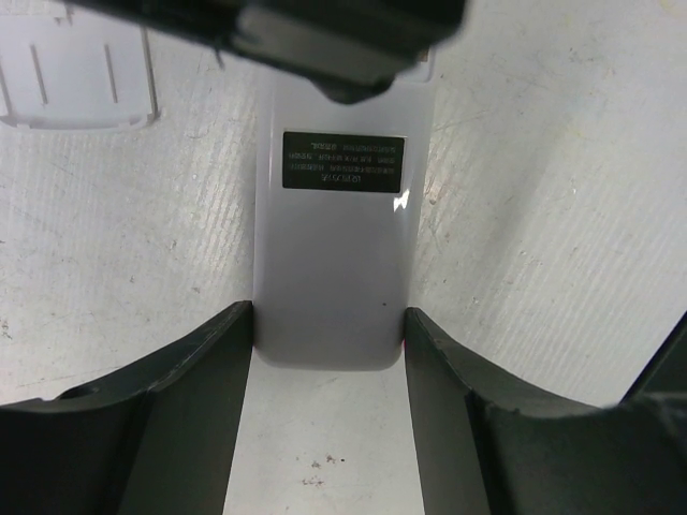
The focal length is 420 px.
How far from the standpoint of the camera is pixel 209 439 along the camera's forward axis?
0.329ft

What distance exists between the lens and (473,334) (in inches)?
6.98

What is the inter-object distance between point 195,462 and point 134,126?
11.2 cm

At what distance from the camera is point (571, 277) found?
170mm

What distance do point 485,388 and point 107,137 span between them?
14.4cm

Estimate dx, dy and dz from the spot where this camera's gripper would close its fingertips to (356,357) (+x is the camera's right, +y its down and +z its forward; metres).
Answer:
(0.011, 0.017, 0.001)

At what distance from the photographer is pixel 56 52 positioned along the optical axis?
135mm

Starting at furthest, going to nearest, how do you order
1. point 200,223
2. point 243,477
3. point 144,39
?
1. point 243,477
2. point 200,223
3. point 144,39

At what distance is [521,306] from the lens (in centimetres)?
17.3

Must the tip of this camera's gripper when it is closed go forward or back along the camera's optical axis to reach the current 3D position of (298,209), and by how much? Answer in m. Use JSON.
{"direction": "back", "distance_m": 0.018}

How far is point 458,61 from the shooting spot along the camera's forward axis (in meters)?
0.14

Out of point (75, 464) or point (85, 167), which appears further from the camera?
point (85, 167)

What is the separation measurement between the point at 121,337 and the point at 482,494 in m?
0.15

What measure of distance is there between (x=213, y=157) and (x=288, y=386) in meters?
0.10

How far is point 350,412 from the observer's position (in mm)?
190

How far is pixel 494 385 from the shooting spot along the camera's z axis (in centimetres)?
7.7

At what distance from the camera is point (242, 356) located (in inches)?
5.10

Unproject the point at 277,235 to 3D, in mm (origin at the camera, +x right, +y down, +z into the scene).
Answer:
(-20, -8, 134)

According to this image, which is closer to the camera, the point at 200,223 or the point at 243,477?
the point at 200,223

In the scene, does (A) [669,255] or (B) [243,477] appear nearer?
(A) [669,255]

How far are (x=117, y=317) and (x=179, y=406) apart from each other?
106 millimetres

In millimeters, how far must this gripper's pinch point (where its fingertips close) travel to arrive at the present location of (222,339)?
48

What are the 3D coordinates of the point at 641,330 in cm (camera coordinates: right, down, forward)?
(12.9, 3.0, 18.0)

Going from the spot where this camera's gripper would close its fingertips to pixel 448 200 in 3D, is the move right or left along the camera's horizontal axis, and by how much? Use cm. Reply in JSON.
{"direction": "right", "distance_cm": 4.5}

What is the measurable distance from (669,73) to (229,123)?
152mm

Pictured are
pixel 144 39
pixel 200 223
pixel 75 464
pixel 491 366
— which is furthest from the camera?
pixel 200 223

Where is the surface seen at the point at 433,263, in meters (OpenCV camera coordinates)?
(0.036, 0.000, 0.165)
